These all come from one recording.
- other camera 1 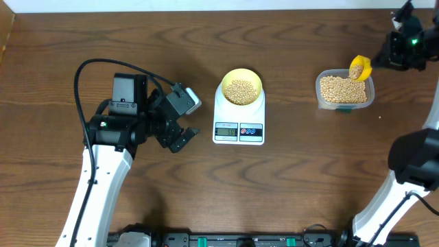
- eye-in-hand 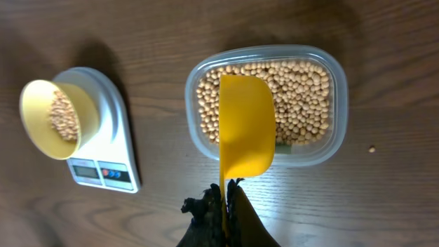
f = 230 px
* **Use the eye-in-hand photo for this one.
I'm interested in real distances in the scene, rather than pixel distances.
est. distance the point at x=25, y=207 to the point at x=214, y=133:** 60.5 cm
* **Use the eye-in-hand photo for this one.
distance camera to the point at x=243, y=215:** 6.8 cm
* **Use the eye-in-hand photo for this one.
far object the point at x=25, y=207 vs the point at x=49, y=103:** The point at x=25, y=207
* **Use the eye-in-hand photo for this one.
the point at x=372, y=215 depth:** 28.8 cm
